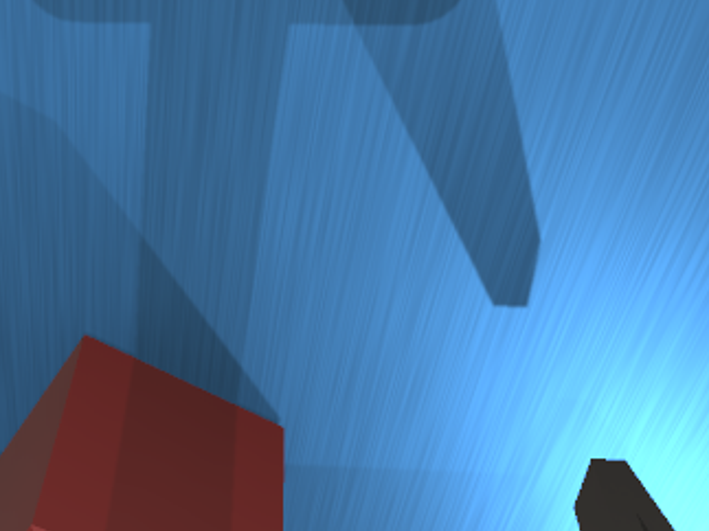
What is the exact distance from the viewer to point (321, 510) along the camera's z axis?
153 millimetres

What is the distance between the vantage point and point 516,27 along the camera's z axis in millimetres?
104

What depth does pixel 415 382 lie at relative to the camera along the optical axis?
136 mm

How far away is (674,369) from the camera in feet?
0.448

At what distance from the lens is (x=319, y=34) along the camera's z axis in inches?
4.05

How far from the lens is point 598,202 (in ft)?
0.389

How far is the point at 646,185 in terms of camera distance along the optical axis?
0.385 feet

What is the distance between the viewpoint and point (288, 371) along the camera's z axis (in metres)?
0.134
